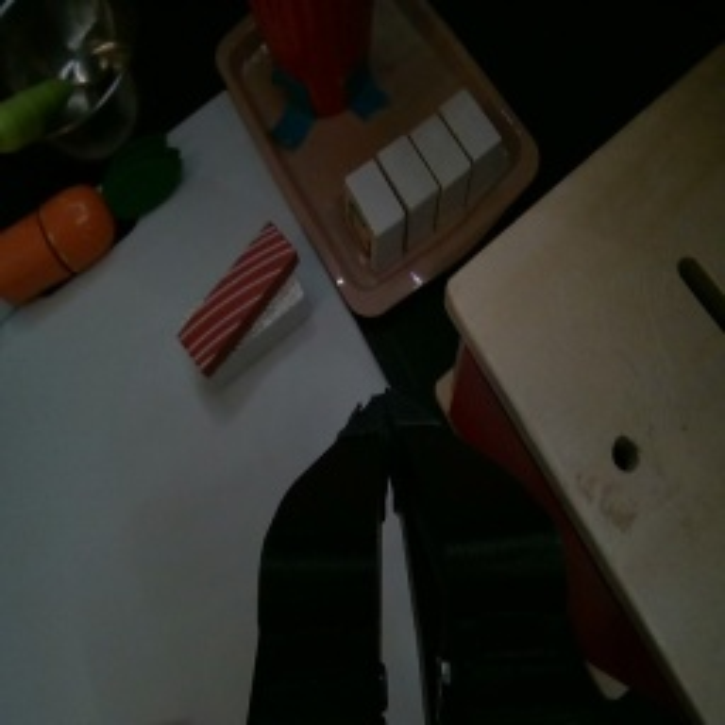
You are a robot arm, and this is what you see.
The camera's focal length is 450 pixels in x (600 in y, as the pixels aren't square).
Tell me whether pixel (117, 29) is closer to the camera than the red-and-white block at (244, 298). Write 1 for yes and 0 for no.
0

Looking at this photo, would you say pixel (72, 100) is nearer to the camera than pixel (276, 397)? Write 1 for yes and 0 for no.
0

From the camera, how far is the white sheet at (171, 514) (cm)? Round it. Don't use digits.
twenty-seven centimetres

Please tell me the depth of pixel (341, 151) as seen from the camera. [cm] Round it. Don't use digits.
thirty-three centimetres

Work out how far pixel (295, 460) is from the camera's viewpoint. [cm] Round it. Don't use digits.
twenty-seven centimetres

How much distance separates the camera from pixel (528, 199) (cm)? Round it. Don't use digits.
thirty centimetres

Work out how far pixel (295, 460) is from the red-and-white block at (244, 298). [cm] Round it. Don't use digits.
eight centimetres

